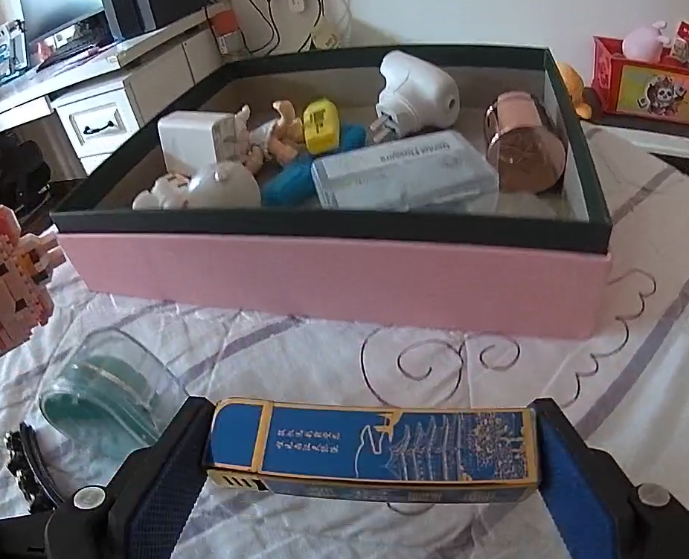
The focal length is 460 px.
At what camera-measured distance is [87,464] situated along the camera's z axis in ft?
0.544

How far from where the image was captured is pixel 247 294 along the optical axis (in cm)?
21.3

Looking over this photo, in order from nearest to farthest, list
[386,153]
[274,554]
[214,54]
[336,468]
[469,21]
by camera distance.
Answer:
1. [336,468]
2. [274,554]
3. [386,153]
4. [469,21]
5. [214,54]

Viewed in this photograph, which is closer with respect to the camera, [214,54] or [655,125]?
[655,125]

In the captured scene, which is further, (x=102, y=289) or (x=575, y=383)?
(x=102, y=289)

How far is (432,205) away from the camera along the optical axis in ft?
0.707

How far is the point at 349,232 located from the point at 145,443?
0.357ft

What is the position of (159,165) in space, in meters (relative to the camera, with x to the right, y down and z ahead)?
(-0.134, -0.082, 0.305)

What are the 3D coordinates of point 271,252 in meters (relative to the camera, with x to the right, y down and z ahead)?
(-0.030, -0.011, 0.189)

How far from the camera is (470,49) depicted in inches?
12.37

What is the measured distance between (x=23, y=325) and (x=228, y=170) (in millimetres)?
133

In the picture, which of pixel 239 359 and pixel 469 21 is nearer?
pixel 239 359

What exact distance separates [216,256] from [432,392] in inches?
4.33

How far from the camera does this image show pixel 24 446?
16.5 centimetres

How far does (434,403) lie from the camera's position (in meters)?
0.166

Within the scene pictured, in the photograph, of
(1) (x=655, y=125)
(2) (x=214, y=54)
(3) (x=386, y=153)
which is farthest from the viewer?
(2) (x=214, y=54)

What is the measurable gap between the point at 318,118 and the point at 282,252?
0.160m

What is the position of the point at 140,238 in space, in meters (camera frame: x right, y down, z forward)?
(-0.100, -0.020, 0.208)

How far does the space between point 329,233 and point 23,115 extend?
1373 millimetres

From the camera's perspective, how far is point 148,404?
0.151 meters

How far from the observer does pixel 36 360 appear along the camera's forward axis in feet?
0.708

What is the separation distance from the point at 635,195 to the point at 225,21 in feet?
4.295

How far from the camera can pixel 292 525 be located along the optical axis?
0.141 metres
